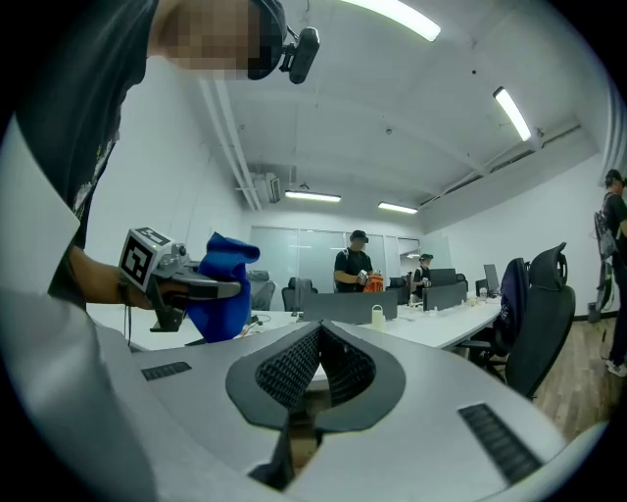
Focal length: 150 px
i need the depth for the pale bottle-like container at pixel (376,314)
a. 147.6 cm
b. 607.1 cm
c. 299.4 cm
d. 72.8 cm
d. 72.8 cm
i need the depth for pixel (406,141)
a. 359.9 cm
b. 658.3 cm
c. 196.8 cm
c. 196.8 cm
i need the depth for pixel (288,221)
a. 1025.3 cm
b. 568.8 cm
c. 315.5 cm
c. 315.5 cm
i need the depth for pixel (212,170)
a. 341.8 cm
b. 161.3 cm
b. 161.3 cm
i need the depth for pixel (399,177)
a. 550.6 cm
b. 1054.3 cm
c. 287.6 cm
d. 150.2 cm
c. 287.6 cm
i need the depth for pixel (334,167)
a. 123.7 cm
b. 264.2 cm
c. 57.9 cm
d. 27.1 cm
b. 264.2 cm
